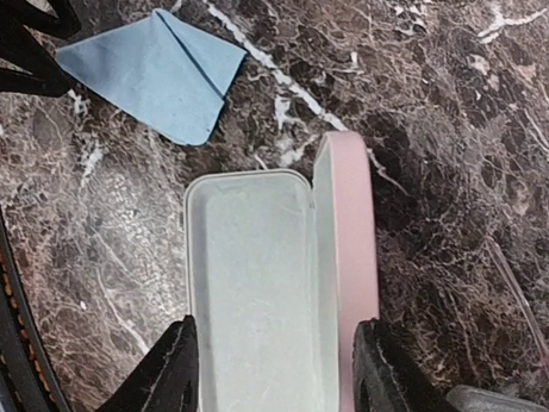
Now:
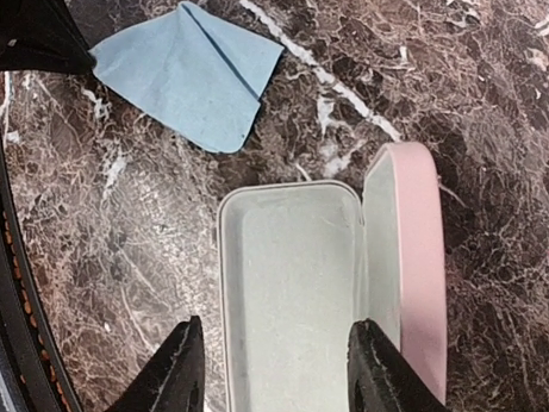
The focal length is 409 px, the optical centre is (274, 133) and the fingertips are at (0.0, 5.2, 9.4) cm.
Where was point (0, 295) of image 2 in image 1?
out of view
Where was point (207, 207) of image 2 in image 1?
[175, 194]
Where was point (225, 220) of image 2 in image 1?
[191, 205]
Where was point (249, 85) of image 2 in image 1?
[214, 85]
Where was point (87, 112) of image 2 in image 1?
[67, 108]
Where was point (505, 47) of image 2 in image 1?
[449, 53]
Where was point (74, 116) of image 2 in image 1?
[55, 111]
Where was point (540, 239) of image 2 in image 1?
[478, 226]
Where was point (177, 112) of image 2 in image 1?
[149, 108]
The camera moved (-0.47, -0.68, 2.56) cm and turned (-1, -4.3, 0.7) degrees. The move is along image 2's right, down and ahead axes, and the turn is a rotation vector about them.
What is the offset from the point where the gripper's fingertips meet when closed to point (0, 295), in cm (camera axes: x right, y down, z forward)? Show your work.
Match in image 1: out of view, so can't triangulate
Estimated depth ~ 21.3 cm
Right of the camera ~ -18.1 cm
Down from the camera ~ 10.7 cm
From the fingertips = (right, down, depth) - fingertips = (-18.1, 10.7, 21.3) - (0.0, 5.2, 9.4) = (-18.1, 5.5, 11.9) cm
Would closing now pinch that exact spot? no
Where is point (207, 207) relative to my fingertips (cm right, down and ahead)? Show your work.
Match in image 1: (175, 194)
Lens distortion: small
Without the rotation = (175, 194) rotated by (1, 4.3, -0.7) degrees = (208, 187)
Parallax in y = 187 - 207 = -20 px
Pixels from centre = 187 - 133 = 54 px
Depth = (focal length * move down - pixels from centre * move ahead) / parallax = (409 * (-0.68) - 54 * 2.56) / (-20) = (-278.12 - 138.24) / (-20) = -416.36 / (-20) = 20.8 cm
Right of the camera ~ -3.5 cm
Down from the camera ~ 3.9 cm
From the fingertips = (right, down, depth) - fingertips = (-3.5, 3.9, 20.8) - (0.0, 5.2, 9.4) = (-3.5, -1.3, 11.4) cm
Would closing now pinch that exact spot? no
